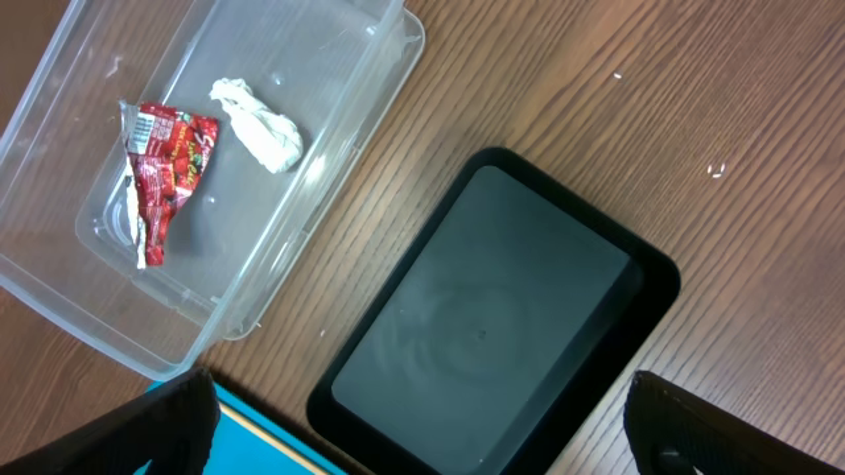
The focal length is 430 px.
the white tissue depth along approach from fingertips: 26.5 cm.
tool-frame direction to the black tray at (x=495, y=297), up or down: Down.
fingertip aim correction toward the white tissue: Left by 12.5 cm / up by 1.4 cm.
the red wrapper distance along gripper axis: 26.8 cm.
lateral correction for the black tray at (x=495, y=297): Right by 6.4 cm.
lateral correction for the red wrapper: Left.
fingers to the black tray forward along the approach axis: 23.8 cm.
